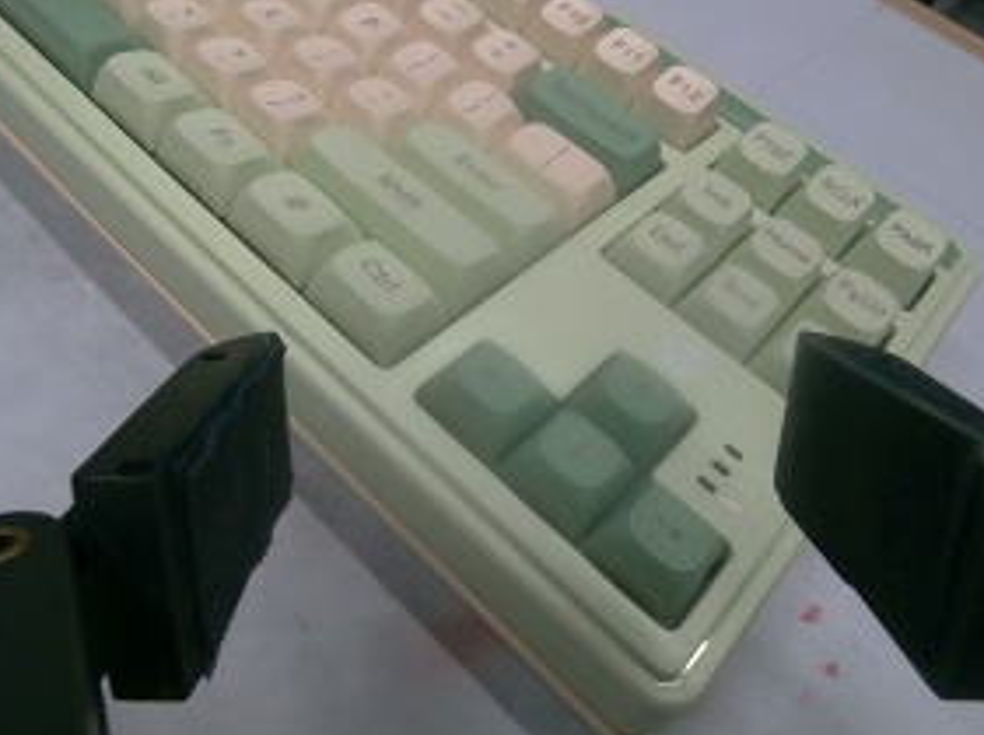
Where along the depth axis is the Ctrl key at pixel x=369, y=295, counting from the camera?
around 138 millimeters

Can the hand, opened 41 millimeters, get around the Ctrl key at pixel x=369, y=295? Reply YES or NO.
YES

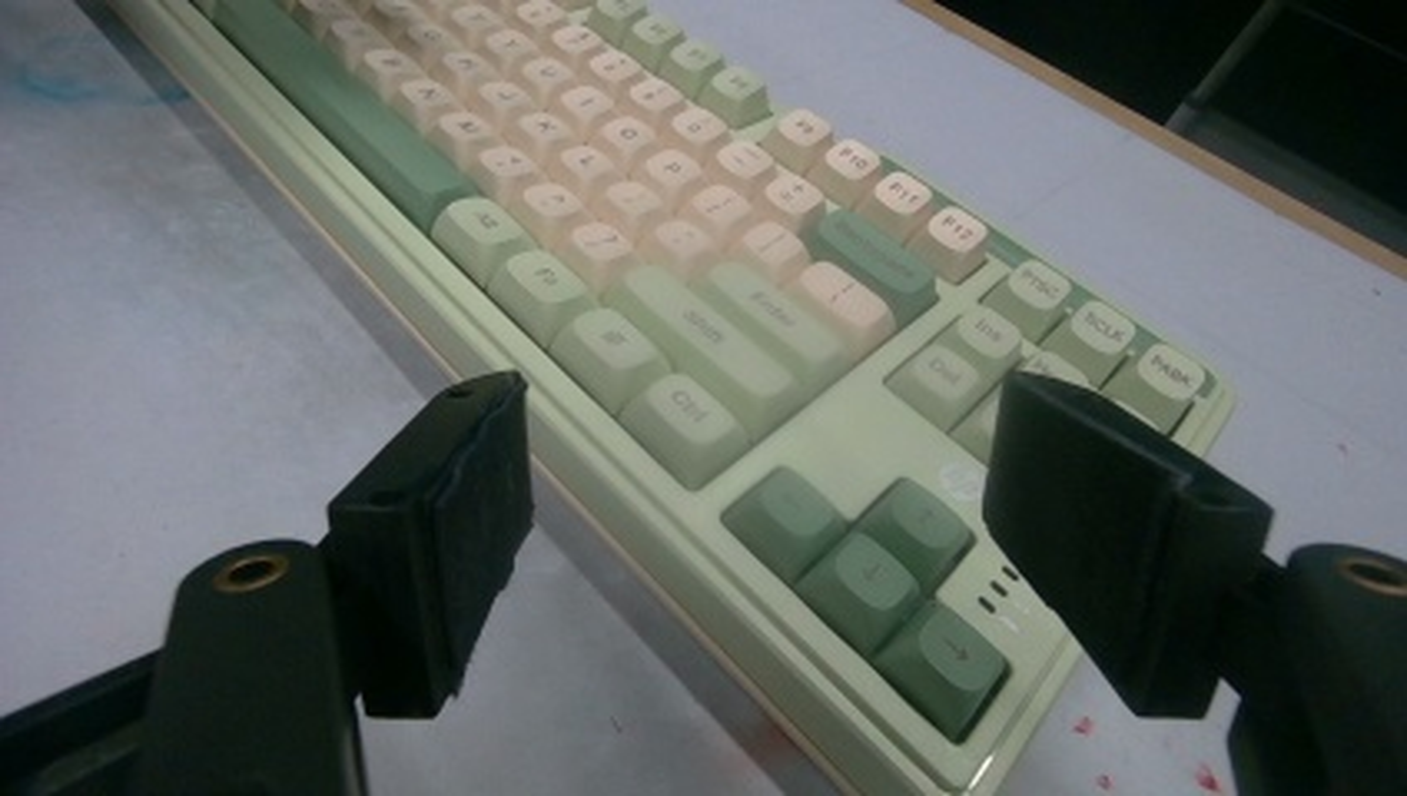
Where along the depth axis is the Ctrl key at pixel x=675, y=419, counting from the camera?
around 146 millimeters

